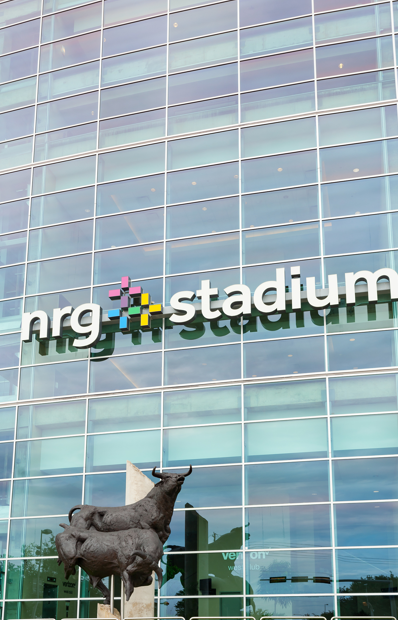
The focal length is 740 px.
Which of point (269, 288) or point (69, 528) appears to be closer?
point (69, 528)

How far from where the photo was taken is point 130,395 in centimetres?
2558

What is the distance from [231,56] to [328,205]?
7655 mm

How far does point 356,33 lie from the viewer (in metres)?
27.2

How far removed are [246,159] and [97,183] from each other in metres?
6.00

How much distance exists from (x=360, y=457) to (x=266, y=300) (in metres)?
6.02

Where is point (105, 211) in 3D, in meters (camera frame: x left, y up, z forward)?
(3.60, 3.80, 28.36)

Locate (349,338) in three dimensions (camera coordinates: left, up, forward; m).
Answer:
(-4.91, -0.92, 23.98)

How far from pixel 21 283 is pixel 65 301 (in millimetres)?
2107

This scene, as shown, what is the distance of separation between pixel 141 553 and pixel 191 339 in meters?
10.5

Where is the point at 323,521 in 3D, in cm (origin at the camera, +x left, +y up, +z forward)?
(-378, -645, 2237)

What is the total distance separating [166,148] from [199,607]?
53.8ft

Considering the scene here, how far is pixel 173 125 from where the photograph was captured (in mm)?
28602

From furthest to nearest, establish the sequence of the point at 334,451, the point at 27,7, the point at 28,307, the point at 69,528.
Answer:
the point at 27,7 > the point at 28,307 > the point at 334,451 > the point at 69,528

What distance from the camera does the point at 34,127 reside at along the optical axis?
3068 centimetres

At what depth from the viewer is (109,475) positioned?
982 inches

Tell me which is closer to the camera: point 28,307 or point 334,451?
point 334,451

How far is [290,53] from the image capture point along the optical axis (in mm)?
27749

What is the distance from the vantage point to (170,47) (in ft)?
97.3

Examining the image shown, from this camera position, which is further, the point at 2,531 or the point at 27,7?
the point at 27,7

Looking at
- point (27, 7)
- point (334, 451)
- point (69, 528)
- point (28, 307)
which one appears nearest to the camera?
point (69, 528)

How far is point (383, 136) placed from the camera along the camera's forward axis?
2573 cm

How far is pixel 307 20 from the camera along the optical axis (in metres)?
28.0
